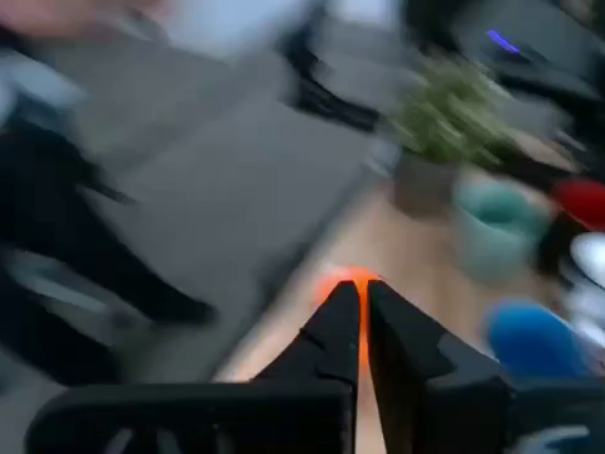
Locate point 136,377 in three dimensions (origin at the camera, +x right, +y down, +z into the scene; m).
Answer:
(-0.450, 0.410, 1.136)

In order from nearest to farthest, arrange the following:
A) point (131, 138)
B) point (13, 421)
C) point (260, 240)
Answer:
point (13, 421)
point (260, 240)
point (131, 138)

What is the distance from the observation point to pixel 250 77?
2.777 m

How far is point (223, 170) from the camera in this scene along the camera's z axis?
2.064 meters

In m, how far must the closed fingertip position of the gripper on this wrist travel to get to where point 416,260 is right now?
0.512

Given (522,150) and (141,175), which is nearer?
(522,150)

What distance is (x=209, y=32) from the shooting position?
2930mm

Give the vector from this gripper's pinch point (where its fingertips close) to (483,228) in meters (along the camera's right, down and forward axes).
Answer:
(0.187, -0.017, 0.341)

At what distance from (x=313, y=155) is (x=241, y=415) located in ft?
6.940

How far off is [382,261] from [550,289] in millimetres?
219

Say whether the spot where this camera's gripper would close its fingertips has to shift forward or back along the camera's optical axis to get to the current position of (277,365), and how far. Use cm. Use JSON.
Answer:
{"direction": "back", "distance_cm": 4.6}

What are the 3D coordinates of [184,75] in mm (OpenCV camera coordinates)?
(-784, -1016, 2784)

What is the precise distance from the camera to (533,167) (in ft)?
2.425

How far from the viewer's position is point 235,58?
9.791ft

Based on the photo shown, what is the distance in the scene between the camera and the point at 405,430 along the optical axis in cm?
7.1

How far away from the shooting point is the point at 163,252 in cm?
167.1

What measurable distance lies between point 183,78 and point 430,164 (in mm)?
2527

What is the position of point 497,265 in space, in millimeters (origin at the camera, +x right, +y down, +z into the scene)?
(242, 48, 497)

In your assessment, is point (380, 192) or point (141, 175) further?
point (141, 175)

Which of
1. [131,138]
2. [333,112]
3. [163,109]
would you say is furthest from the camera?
[163,109]

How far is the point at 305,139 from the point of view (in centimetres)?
223.7

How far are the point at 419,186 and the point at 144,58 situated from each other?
2.893 meters

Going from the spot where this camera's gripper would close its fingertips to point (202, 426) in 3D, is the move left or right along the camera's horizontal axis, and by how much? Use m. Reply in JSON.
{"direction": "left", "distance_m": 0.025}

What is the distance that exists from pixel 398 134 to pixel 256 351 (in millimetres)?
349

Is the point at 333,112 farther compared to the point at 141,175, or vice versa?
the point at 141,175

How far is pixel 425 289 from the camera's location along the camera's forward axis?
1.835ft

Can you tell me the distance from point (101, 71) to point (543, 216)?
9.838 feet
